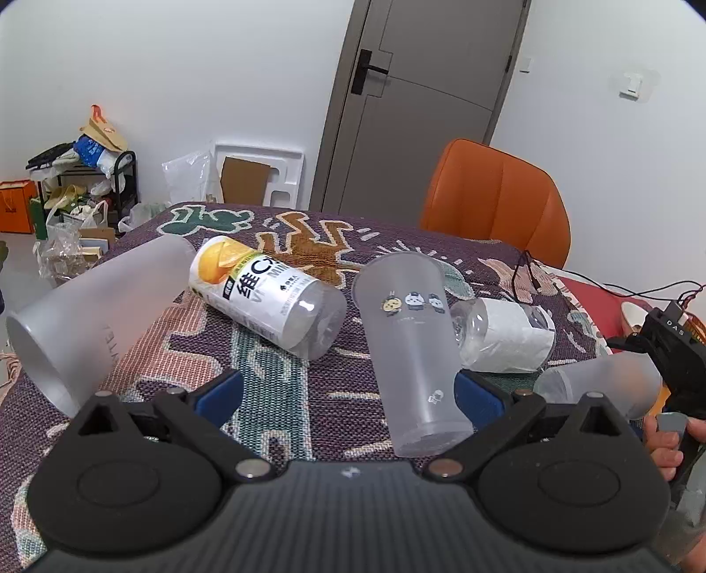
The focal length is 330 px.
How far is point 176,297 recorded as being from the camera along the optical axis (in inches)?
10.64

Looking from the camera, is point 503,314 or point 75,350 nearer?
point 75,350

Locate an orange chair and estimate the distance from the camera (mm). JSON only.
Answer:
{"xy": [494, 198], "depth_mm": 770}

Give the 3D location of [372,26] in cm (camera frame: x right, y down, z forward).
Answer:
(10.4, -124.3, 113.4)

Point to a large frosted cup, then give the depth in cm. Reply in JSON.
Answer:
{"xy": [88, 313], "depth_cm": 16.2}

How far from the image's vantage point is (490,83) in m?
1.33

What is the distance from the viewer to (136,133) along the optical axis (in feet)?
4.22

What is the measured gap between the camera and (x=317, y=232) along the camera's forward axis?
44.2 centimetres

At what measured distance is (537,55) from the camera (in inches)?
41.97

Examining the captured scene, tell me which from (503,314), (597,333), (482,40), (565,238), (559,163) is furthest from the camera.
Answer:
(482,40)

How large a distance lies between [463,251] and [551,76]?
125.8 centimetres

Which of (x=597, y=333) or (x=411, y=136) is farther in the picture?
(x=411, y=136)

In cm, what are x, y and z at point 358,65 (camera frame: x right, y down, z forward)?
(3.9, -107.0, 125.5)

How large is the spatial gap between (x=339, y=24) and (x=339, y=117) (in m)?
0.49

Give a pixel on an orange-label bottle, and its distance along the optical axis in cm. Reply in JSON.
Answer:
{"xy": [264, 295], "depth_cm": 23.5}

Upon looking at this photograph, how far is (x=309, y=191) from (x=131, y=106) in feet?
3.59

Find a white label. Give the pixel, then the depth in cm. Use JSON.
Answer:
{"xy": [507, 334], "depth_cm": 26.1}

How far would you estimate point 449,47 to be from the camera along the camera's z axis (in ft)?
3.98

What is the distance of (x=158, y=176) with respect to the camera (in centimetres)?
145.3

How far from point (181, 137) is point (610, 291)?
182.4 cm

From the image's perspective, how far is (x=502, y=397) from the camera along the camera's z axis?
0.10m
